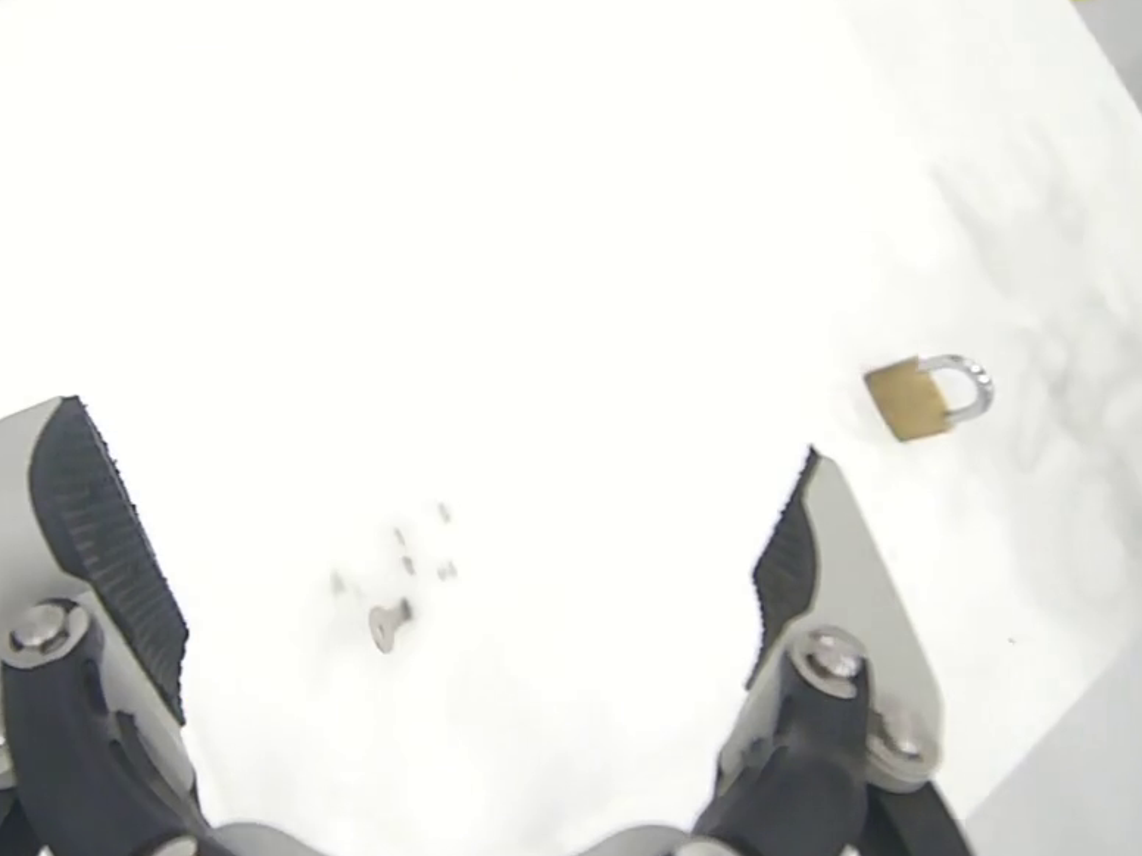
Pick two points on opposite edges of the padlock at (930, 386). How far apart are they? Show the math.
Physical size ~ 4.3 cm
Edges: (921, 357), (946, 432)
Size in the image = sqrt((946 - 921)**2 + (432 - 357)**2) = 79 px
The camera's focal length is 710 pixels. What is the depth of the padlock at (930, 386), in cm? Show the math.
Distance from the camera = focal length * physical size / size in the image = 710 * 4.3 / 79 = 38.6 cm
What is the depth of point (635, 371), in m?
0.363
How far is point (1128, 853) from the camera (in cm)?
114.0
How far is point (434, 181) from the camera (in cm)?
35.6
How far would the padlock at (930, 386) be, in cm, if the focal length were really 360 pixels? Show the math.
Distance from the camera = focal length * physical size / size in the image = 360 * 4.3 / 79 = 19.6 cm
